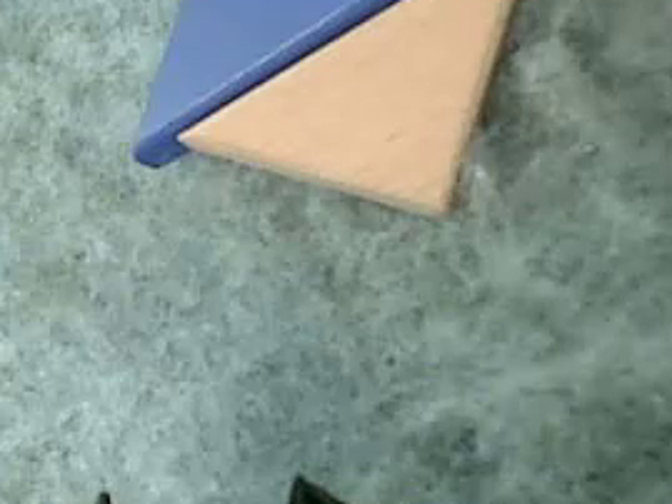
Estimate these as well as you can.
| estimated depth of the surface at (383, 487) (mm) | 138 |
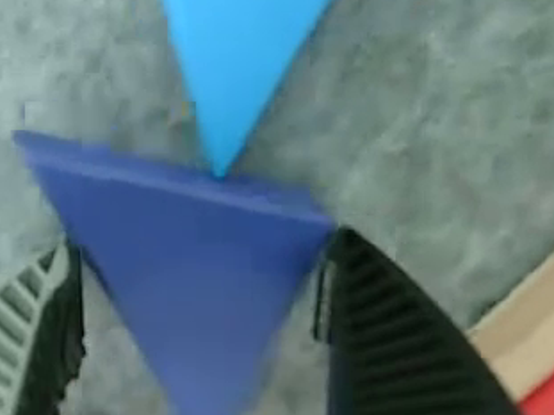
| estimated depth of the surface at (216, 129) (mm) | 121 |
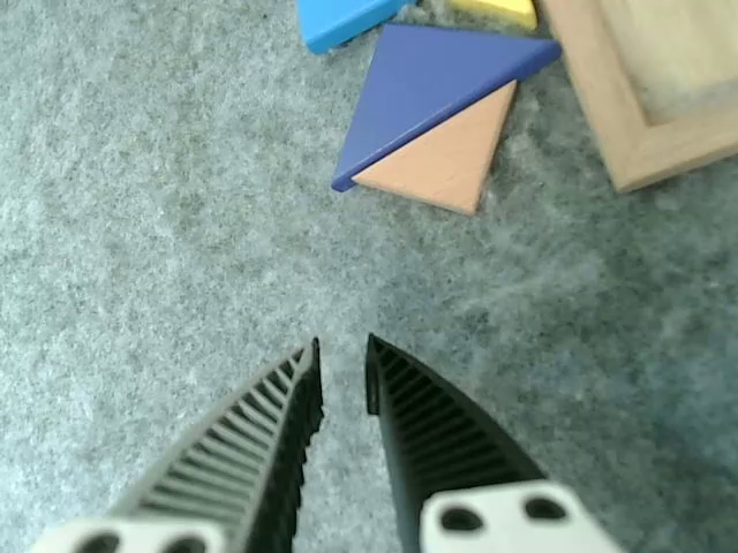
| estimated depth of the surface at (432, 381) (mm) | 104 |
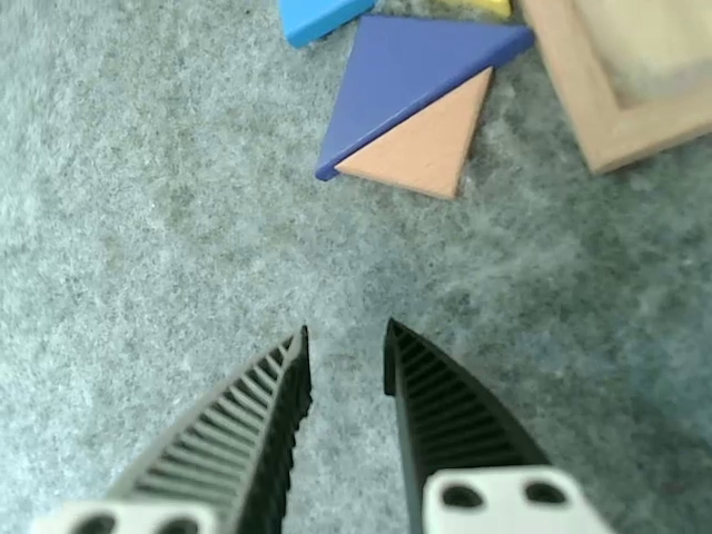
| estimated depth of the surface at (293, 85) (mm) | 161 |
